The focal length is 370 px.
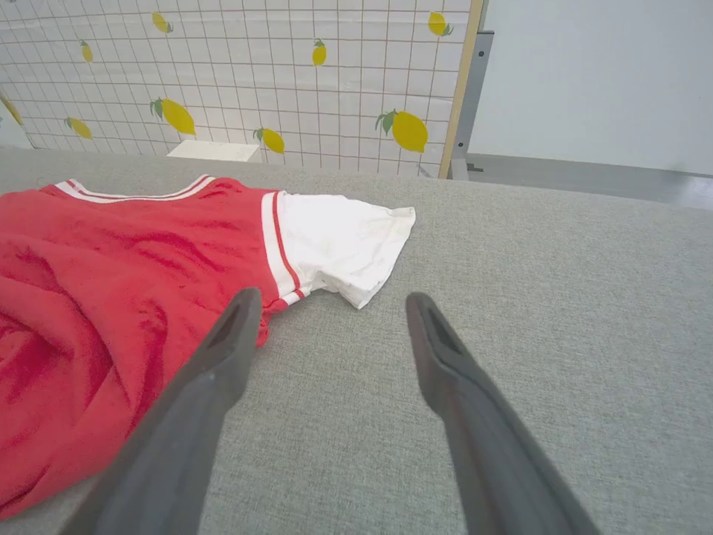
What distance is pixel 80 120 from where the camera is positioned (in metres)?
0.953

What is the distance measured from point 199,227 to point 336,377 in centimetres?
16.2

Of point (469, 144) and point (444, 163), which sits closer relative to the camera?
point (444, 163)

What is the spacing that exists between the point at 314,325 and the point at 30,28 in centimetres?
114.2

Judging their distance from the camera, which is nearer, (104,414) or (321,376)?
(104,414)

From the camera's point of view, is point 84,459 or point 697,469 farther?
point 697,469

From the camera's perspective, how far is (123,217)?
0.281m

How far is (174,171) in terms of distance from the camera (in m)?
0.387

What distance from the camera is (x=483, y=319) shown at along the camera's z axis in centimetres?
24.3

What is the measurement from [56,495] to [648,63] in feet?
3.934

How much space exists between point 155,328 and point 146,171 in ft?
0.885

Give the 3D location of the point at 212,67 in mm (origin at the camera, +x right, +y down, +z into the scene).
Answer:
(-330, -462, 807)

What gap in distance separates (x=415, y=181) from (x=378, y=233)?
0.118 metres

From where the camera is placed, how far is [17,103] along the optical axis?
3.099 feet

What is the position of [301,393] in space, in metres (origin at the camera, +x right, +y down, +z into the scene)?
(-0.030, 0.070, 0.202)

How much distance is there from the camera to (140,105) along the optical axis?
2.947 ft

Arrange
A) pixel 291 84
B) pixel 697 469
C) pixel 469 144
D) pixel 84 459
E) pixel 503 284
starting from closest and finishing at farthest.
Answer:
pixel 84 459 → pixel 697 469 → pixel 503 284 → pixel 291 84 → pixel 469 144

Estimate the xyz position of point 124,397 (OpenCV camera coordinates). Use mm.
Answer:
(-116, 65, 172)

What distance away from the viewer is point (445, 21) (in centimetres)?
69.2

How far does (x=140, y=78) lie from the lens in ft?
2.773

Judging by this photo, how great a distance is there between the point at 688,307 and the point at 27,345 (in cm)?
41.9

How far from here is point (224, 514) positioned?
16.1 cm

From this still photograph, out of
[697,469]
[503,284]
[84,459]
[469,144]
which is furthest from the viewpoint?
[469,144]
